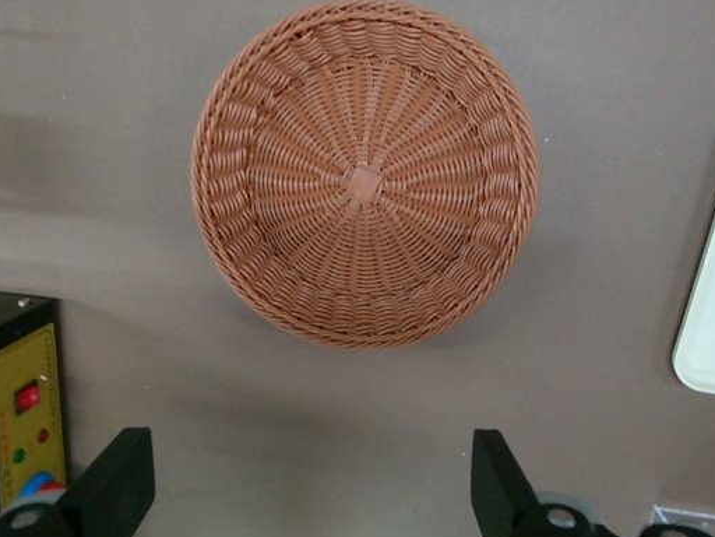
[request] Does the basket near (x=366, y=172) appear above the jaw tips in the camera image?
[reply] Yes.
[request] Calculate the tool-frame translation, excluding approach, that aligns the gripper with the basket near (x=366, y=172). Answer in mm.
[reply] It's 23 mm to the right and 78 mm up.
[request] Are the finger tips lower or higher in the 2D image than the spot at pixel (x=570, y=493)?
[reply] In the 2D image, the finger tips appear higher than the spot at pixel (x=570, y=493).
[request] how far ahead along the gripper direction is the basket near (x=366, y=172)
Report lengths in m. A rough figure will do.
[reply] The basket near (x=366, y=172) is 0.35 m ahead.
